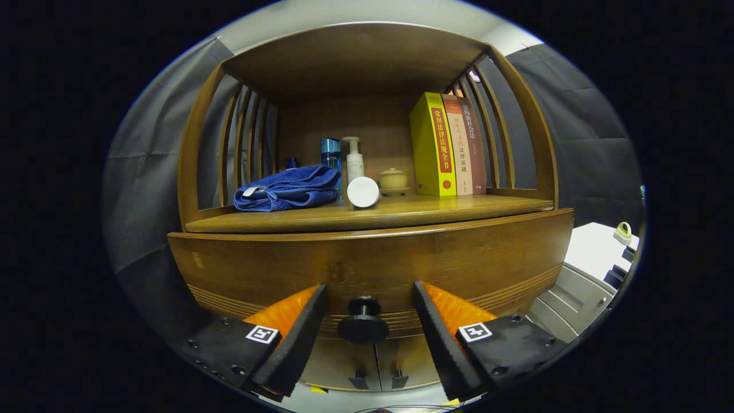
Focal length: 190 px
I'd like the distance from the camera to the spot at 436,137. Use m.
The camera is 0.341m from the spot at 436,137.
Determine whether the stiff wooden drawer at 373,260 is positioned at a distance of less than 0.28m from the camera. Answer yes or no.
yes
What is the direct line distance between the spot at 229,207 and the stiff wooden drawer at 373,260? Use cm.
About 31.2cm apart.
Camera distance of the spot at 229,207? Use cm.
Estimated at 28.4cm.
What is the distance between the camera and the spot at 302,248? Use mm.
About 142mm.
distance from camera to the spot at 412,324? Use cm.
I'd estimate 15.2cm.
